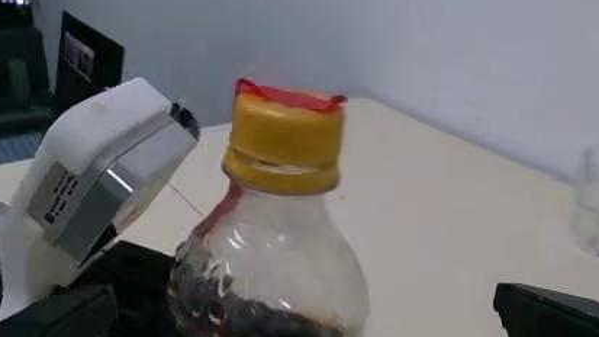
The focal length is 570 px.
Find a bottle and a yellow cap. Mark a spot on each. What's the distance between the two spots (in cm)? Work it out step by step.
Bottle: at (266, 285), depth ≈ 14.7 cm
Yellow cap: at (286, 138), depth ≈ 13.0 cm
Gap in the image plane ≈ 3.5 cm
Depth gap = 14.7 - 13.0 = 1.7 cm
Straight-line distance = sqrt(gap in the image plane^2 + depth gap^2) = sqrt(3.5^2 + 1.7^2) = 3.9 cm
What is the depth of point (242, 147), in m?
0.137
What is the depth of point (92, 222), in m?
0.144
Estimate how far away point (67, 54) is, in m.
0.929
